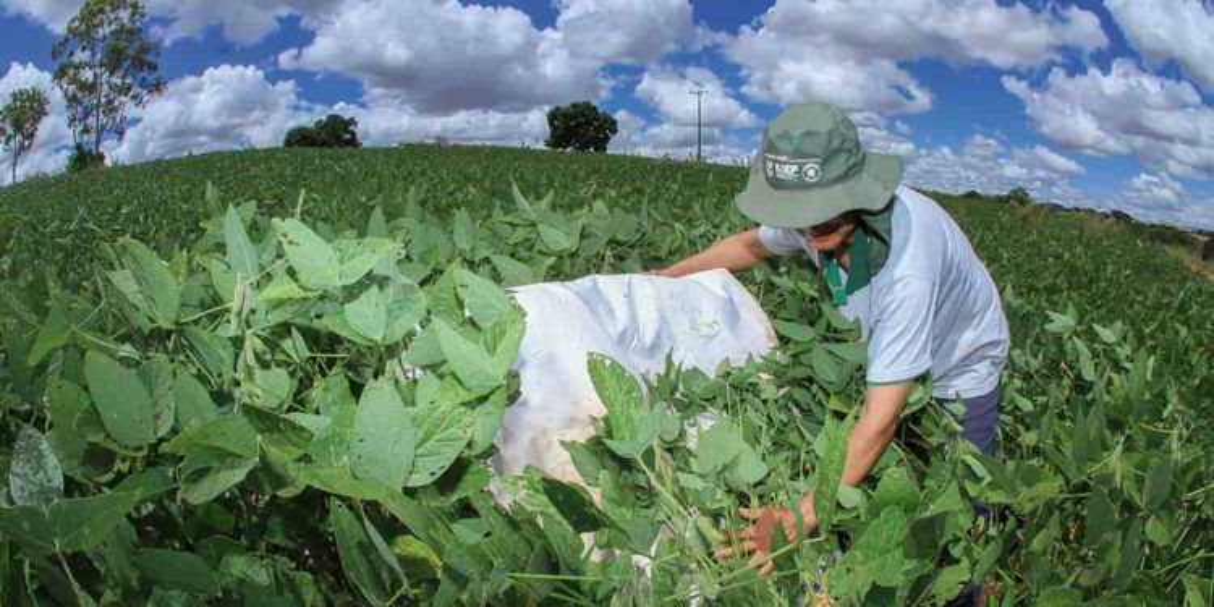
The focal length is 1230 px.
**nearer the camera? the soybean leaf at column 831, row 471 or point column 886, row 316
Answer in JSON.**
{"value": "soybean leaf at column 831, row 471"}

**nearer the camera? point column 402, row 329 or the green bucket hat at column 814, row 170
Answer in JSON.**
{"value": "point column 402, row 329"}

**nearer the camera? point column 488, row 379 or the t-shirt sleeve at column 902, row 332
Answer in JSON.**
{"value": "point column 488, row 379"}

**How far is the white t-shirt at column 925, row 303 from where the picture was taken, in cm? Answer in JSON.**
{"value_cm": 247}

